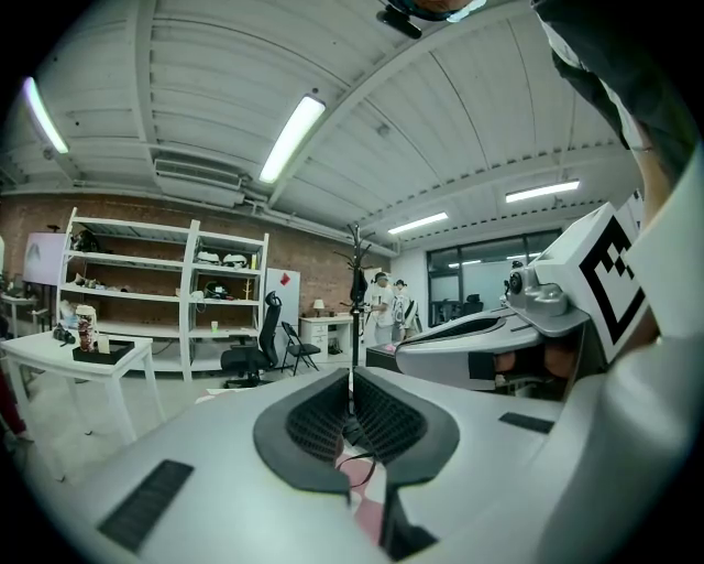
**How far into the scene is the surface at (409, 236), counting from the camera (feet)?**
Roughly 15.1 ft from the viewpoint.

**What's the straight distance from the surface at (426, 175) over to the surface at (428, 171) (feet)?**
Just about 0.3 ft.

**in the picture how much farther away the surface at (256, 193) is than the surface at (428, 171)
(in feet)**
The surface at (256, 193) is 1.1 ft farther back.

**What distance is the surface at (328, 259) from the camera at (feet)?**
The camera is 12.3 ft from the surface at (328, 259).

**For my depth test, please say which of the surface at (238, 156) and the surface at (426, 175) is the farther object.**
The farther one is the surface at (426, 175).

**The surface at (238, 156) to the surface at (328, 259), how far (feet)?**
I get 8.5 ft.

